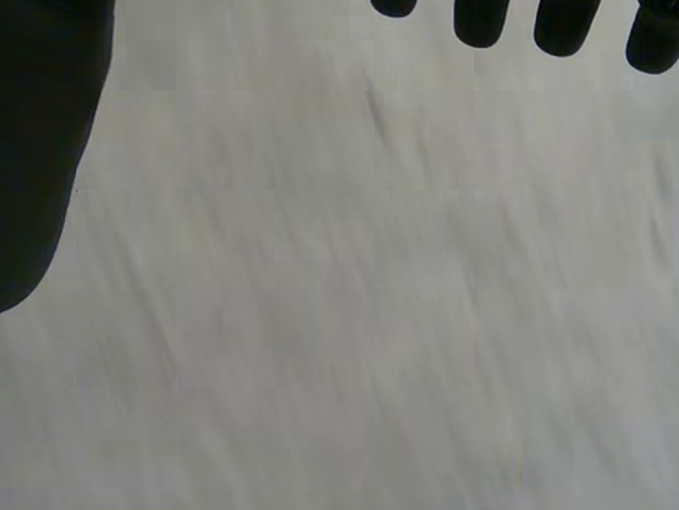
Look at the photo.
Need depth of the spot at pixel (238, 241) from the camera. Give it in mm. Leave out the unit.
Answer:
575
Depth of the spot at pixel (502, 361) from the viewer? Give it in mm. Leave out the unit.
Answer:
613
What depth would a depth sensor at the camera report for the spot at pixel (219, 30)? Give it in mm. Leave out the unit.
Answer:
576
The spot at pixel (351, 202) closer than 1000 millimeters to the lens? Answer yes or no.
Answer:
Yes
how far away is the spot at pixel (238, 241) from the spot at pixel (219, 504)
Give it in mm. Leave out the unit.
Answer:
244
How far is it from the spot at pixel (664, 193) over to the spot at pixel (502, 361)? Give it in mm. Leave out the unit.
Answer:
257
